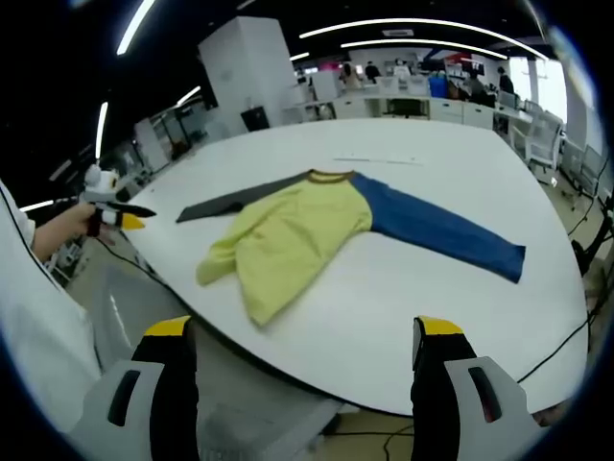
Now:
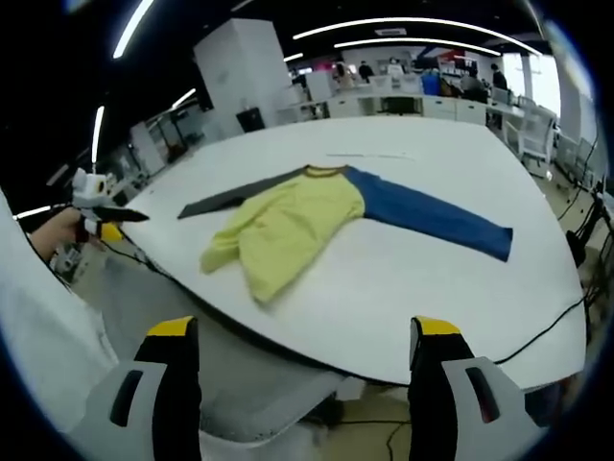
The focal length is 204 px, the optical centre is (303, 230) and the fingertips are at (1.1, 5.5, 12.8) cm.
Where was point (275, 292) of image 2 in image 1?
[273, 315]
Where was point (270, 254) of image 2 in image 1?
[268, 270]
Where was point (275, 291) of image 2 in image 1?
[273, 313]
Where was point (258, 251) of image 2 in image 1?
[256, 265]
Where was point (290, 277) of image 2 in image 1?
[289, 298]
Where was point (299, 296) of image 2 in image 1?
[299, 318]
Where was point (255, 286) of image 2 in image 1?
[252, 306]
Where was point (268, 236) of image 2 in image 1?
[267, 249]
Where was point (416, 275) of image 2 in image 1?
[425, 298]
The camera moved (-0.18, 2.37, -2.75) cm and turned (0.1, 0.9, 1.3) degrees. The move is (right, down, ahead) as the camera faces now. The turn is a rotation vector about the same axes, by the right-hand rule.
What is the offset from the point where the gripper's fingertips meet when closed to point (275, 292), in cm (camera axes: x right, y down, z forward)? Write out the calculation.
Same point in image 1: (273, 315)
Lens distortion: too large to triangulate
Depth by eye ≈ 30.2 cm
Right of the camera ≈ -4.3 cm
Down from the camera ≈ 9.6 cm
From the fingertips = (right, down, depth) - fingertips = (-4.3, 9.6, 30.2) - (1.1, 5.5, 12.8) = (-5.4, 4.1, 17.4) cm
Between the fingers? no
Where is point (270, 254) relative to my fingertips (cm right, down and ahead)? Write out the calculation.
Same point in image 1: (268, 270)
Lens distortion: small
Without the rotation = (268, 270) rotated by (-0.1, -0.9, -1.3) degrees = (266, 271)
Shift in y = 271 - 254 = 17 px
Pixels from centre = 271 - 230 = 41 px
Depth = (focal length * move down - pixels from centre * move ahead) / shift = (204 * 2.37 - 41 * (-2.75)) / 17 = (483.48 - (-112.75)) / 17 = 596.23 / 17 = 35.1 cm
Right of the camera ≈ -5.9 cm
Down from the camera ≈ 4.2 cm
From the fingertips = (right, down, depth) - fingertips = (-5.9, 4.2, 35.1) - (1.1, 5.5, 12.8) = (-7.0, -1.3, 22.3) cm
Between the fingers? no
